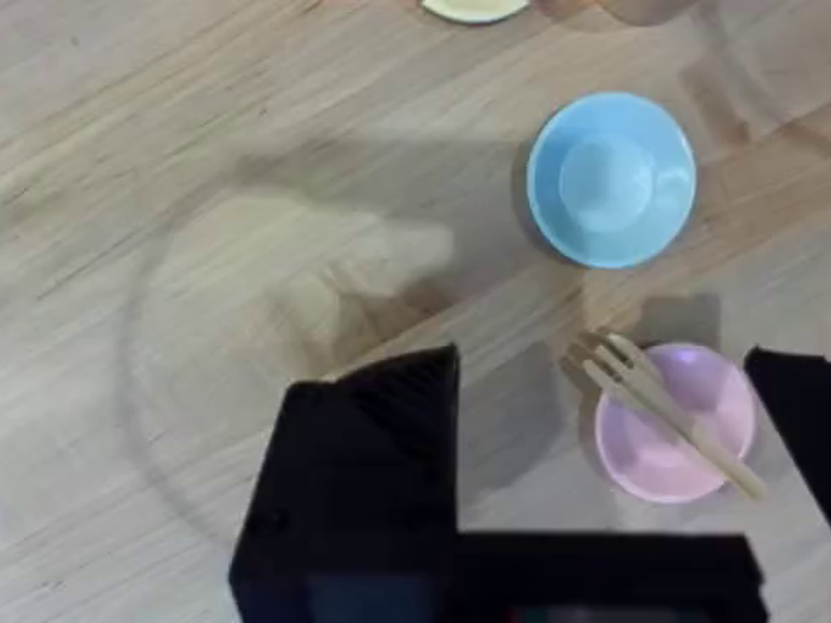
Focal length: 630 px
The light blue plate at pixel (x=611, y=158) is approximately 7.9 cm in width.
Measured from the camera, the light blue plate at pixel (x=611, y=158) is 29.6 cm away.
